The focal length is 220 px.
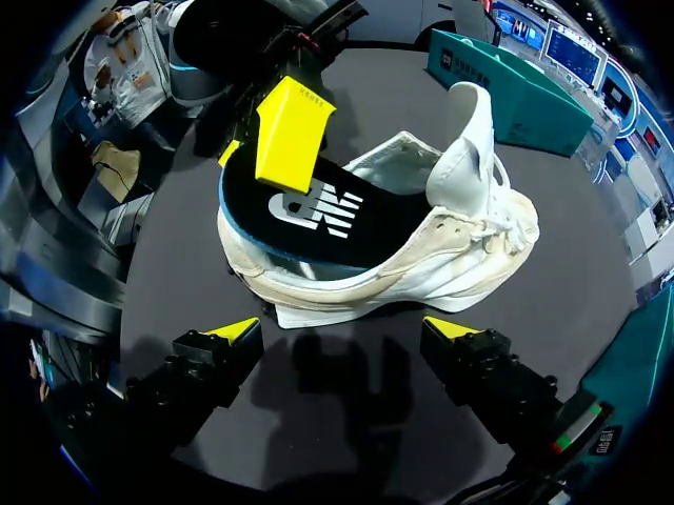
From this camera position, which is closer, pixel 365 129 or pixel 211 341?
pixel 211 341

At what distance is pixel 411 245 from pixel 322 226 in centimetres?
4.4

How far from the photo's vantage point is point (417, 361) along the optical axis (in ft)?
0.543

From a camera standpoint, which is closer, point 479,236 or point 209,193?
point 479,236

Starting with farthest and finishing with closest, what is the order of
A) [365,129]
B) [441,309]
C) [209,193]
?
[365,129] > [209,193] > [441,309]

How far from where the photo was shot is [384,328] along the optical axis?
0.596 feet

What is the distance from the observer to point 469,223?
0.105 meters

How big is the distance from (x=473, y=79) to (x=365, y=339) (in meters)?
0.491

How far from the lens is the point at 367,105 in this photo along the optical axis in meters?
0.348

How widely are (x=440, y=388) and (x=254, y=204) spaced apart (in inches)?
7.89

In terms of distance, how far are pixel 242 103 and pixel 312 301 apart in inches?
5.18

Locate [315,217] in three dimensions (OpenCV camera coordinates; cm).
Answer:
(-1.3, -1.2, 10.7)

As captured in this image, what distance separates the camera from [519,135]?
0.899ft

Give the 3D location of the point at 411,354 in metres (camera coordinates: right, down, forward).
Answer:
(0.060, 0.097, 0.169)

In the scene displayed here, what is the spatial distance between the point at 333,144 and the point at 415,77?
0.369 meters

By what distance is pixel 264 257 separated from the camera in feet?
0.375

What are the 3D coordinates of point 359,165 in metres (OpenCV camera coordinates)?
(0.012, -0.050, 0.140)

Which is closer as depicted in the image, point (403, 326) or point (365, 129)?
point (403, 326)

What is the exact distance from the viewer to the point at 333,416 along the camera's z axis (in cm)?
14.7

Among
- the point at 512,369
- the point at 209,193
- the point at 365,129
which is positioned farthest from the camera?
the point at 365,129

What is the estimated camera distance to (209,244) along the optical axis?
0.754 feet

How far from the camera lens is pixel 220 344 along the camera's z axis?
2.60 inches

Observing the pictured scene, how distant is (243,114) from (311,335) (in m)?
0.178
